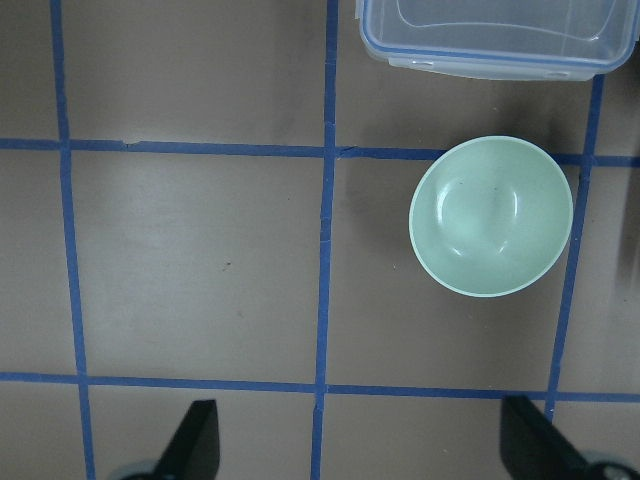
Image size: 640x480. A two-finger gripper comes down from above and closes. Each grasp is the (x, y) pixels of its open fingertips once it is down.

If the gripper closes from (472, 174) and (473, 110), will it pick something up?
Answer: Yes

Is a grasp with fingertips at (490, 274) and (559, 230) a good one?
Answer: No

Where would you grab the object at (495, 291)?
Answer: [[436, 289], [460, 246]]

